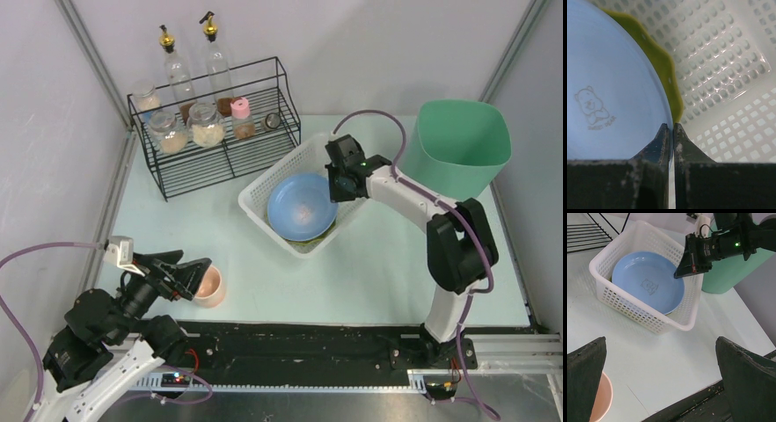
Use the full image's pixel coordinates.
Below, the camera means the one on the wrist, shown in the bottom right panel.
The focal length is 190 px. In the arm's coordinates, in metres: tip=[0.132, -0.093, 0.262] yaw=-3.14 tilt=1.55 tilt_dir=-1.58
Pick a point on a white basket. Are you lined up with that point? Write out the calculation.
White basket: pixel (633, 306)
Where the gripper would land if it went straight down: (602, 398)
Gap right in the picture ≈ 0.031 m
Gap up in the picture ≈ 0.204 m
Picture right, in the arm's axes = (cos(yaw), sin(yaw)) = (cos(-3.14), sin(-3.14)) = (-1.000, -0.002)
Picture up, in the arm's axes = (-sin(yaw), cos(yaw)) = (0.002, -1.000)
Move = gap right × picture right + gap up × picture up = 0.031 × (-1.000, -0.002) + 0.204 × (0.002, -1.000) = (-0.031, -0.204) m
Target = tip + move = (0.132, -0.093) + (-0.031, -0.204) = (0.101, -0.297) m
Length of the move = √((-0.031)² + (-0.204)²) = 0.206 m
Lined up (within 0.02 m)? 0.206 ≥ 0.02, so no
